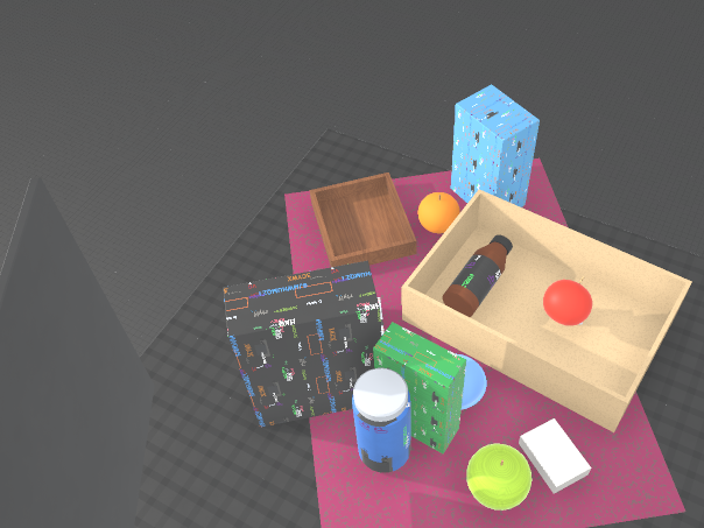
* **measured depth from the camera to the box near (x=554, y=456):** 0.874 meters
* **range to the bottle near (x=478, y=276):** 1.002 meters
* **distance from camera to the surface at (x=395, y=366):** 0.812 meters
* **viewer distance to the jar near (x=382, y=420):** 0.789 meters
